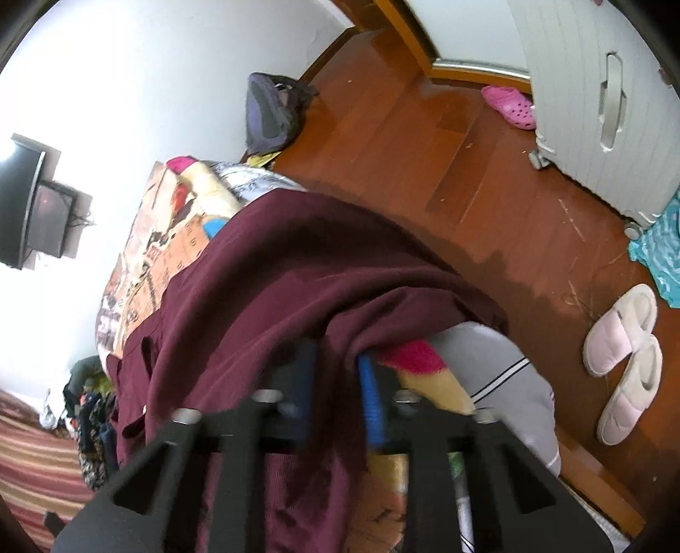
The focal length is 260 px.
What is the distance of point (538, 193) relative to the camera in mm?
483

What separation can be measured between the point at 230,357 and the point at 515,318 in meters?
0.584

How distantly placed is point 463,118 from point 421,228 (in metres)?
0.433

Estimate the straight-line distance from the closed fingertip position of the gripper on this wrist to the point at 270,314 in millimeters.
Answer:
42

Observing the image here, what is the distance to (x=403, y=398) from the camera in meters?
0.073

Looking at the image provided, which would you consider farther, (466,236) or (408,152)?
(408,152)

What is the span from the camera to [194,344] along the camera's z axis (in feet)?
0.472

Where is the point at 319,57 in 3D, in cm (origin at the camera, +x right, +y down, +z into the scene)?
(-8.3, -154.3, 130.7)

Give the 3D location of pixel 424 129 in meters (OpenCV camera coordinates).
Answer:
(0.319, -0.523, 0.750)

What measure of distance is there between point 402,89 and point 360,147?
0.349m

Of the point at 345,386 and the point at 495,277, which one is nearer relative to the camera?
the point at 345,386

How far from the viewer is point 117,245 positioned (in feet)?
3.879

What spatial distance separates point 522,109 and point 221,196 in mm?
855

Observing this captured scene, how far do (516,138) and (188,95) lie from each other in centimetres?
155.4

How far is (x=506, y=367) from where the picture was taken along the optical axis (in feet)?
0.445

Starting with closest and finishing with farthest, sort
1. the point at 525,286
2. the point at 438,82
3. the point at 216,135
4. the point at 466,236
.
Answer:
1. the point at 525,286
2. the point at 466,236
3. the point at 438,82
4. the point at 216,135

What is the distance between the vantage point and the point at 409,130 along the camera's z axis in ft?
2.589

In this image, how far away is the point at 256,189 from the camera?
0.545 m

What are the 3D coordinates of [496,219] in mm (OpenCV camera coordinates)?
(415, -158, 554)

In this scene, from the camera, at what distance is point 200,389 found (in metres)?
0.133

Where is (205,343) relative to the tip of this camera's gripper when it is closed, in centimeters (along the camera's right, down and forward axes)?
(-7.9, 0.2, 1.8)

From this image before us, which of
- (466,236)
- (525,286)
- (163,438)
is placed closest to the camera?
(163,438)

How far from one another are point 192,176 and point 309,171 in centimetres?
57.4

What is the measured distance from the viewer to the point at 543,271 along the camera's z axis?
0.454 metres

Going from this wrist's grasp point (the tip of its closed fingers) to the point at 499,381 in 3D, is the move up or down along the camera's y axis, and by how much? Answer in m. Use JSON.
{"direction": "down", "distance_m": 0.027}

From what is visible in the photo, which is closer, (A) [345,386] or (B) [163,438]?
(B) [163,438]

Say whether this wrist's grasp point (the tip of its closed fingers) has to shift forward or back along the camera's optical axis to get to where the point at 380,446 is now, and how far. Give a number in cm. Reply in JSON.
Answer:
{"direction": "back", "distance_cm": 7.0}
